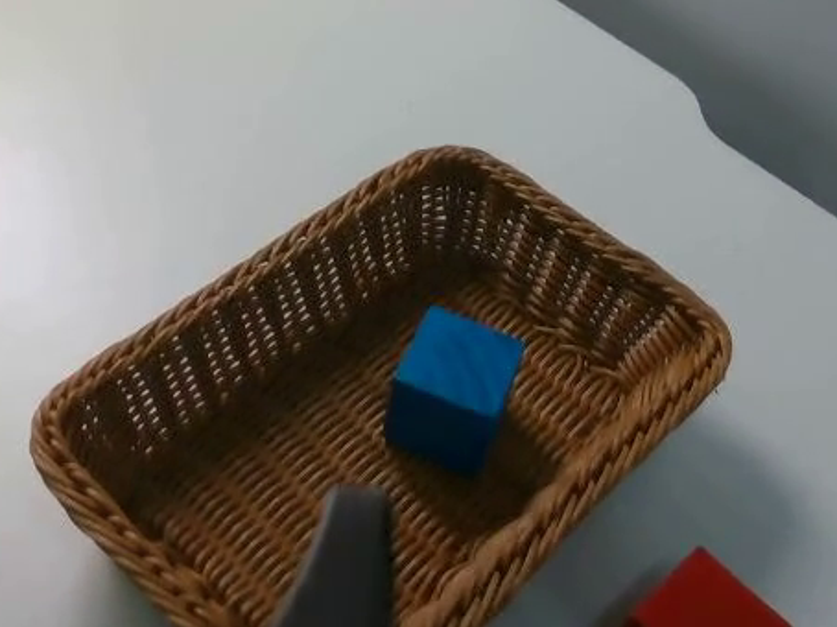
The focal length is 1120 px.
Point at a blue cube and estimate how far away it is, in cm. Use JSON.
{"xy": [454, 384], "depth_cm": 50.9}
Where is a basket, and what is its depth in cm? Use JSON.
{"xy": [255, 284], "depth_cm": 54.4}
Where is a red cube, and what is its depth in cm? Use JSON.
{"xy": [699, 626], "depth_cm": 45.4}
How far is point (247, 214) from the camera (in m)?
0.663
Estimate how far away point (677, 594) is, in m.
0.463
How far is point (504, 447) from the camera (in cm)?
55.2
